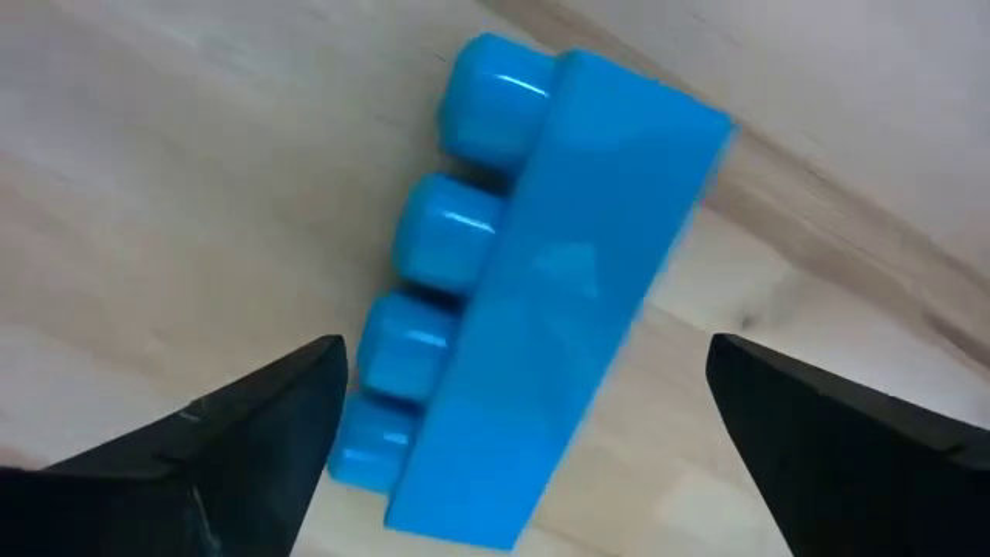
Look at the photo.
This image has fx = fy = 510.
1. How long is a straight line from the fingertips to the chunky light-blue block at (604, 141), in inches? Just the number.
1.9
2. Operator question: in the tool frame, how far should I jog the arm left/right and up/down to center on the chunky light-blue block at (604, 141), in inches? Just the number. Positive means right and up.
[0.5, 1.8]
